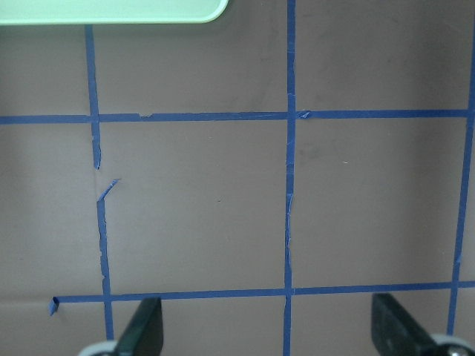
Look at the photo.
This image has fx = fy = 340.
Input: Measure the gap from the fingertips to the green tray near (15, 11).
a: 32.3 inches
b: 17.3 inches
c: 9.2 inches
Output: b
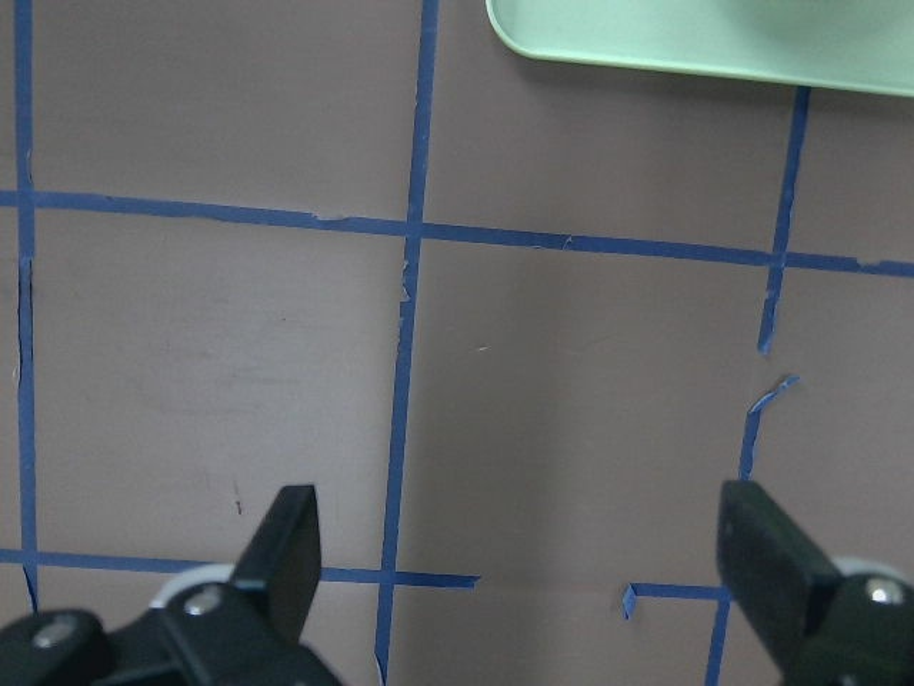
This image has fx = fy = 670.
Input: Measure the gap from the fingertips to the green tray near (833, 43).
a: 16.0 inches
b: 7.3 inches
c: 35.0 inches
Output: a
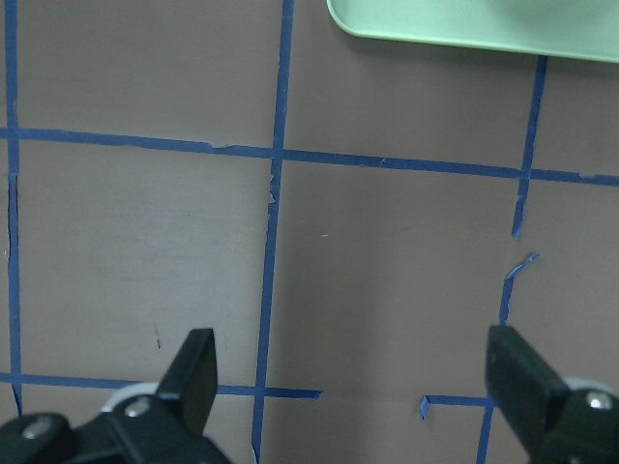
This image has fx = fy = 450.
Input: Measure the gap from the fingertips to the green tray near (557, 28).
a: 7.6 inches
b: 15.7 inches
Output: b
